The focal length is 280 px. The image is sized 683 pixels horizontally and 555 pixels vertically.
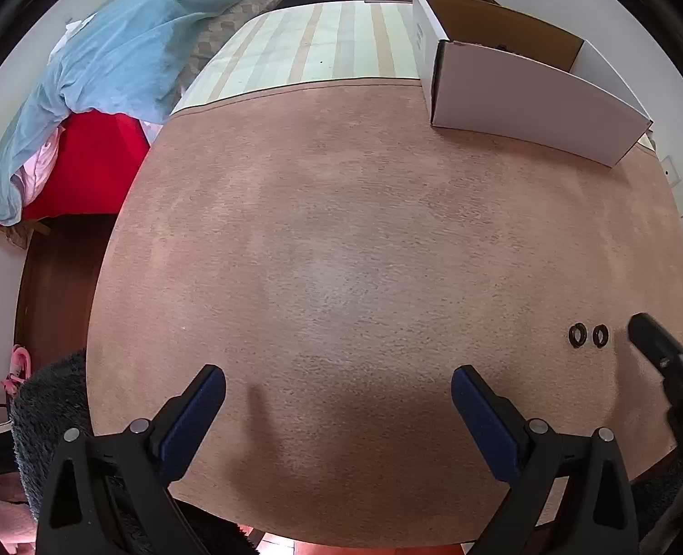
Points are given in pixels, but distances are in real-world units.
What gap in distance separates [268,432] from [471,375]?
0.331ft

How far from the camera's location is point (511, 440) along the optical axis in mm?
60

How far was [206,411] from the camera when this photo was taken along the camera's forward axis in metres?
0.089

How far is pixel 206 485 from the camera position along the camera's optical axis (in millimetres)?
116

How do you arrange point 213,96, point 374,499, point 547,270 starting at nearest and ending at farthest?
point 374,499 → point 547,270 → point 213,96

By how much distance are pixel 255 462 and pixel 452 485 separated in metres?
0.104

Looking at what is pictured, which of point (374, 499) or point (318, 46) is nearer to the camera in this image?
point (374, 499)

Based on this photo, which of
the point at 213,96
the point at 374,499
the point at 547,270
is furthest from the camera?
the point at 213,96

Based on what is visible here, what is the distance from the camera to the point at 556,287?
12.5 cm

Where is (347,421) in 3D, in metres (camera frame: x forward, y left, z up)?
(0.122, -0.003, -0.069)

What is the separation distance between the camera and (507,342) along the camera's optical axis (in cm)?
12.2

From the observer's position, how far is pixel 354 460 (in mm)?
115

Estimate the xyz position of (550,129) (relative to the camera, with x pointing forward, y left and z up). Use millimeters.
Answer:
(132, -145, 104)

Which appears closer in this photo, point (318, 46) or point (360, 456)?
point (360, 456)

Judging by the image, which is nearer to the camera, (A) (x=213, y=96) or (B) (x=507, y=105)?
(B) (x=507, y=105)

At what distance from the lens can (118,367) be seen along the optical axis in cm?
14.2

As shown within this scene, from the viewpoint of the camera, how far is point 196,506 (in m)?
0.111

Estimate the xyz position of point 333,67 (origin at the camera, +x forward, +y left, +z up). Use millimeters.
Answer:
(194, 6, 185)

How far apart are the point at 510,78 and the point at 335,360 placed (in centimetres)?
18.4

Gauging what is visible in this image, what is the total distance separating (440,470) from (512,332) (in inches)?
3.12

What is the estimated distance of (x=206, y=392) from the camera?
0.092 metres

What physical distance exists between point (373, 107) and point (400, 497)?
24.3 cm

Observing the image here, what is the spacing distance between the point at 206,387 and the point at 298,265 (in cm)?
7.8
